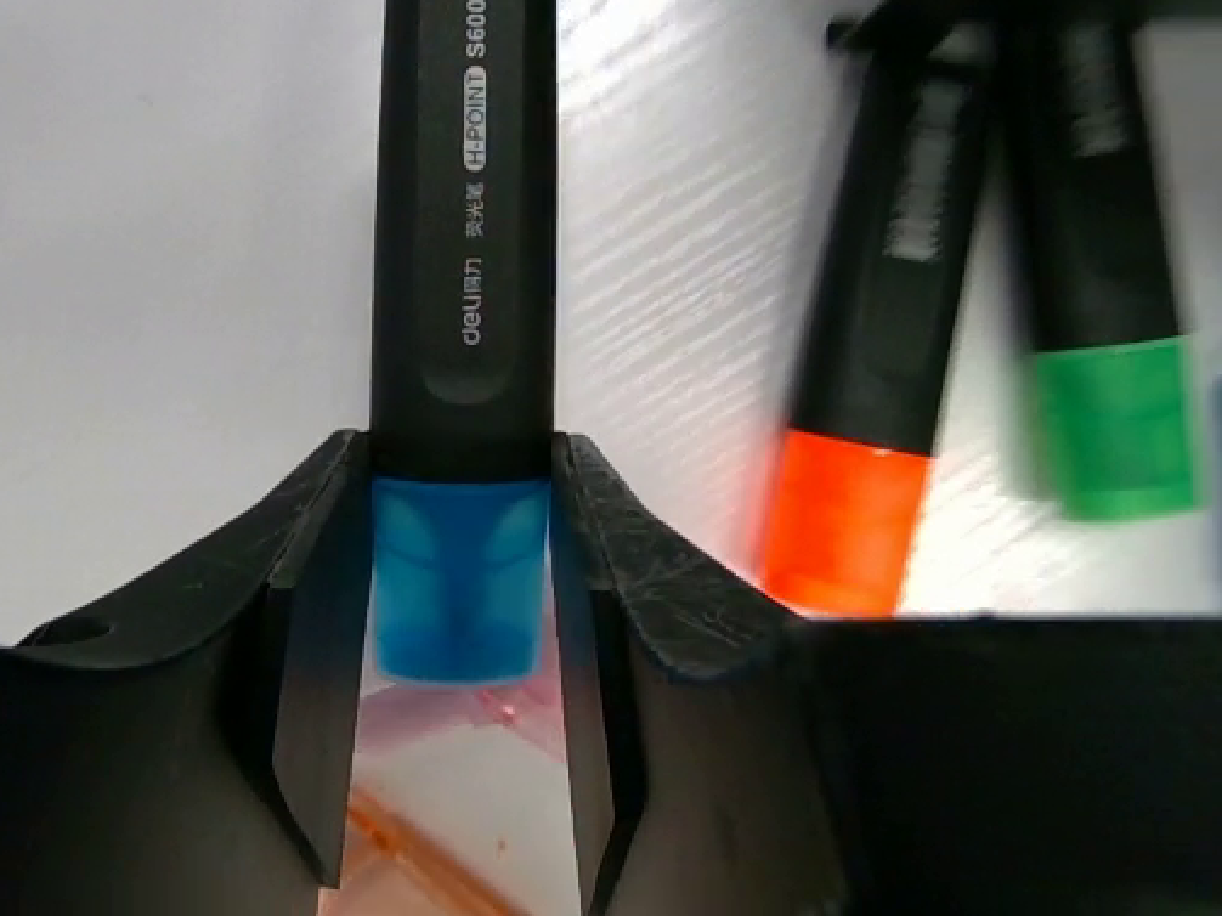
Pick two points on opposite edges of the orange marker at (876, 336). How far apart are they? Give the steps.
Actual size ≈ 2.5 cm
Edges: (809, 323), (947, 351)
Size in the image = √((947 - 809)² + (351 - 323)²) = 141 px
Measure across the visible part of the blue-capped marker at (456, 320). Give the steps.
Actual size ≈ 2.5 cm
Edges: (375, 319), (552, 322)
Size in the image = √((552 - 375)² + (322 - 319)²) = 177 px
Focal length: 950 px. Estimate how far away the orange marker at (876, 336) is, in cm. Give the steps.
Depth = focal length × actual size / size in the image = 950 × 2.5 / 141 = 16.8 cm
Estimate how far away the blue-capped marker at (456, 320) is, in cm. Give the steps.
Depth = focal length × actual size / size in the image = 950 × 2.5 / 177 = 13.4 cm
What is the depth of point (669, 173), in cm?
18.6
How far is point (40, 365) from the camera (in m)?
0.191
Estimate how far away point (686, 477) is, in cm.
18.8
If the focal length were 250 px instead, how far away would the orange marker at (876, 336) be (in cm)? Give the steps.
Depth = focal length × actual size / size in the image = 250 × 2.5 / 141 = 4.4 cm
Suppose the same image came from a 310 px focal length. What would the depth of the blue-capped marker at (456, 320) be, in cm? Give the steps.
Depth = focal length × actual size / size in the image = 310 × 2.5 / 177 = 4.4 cm
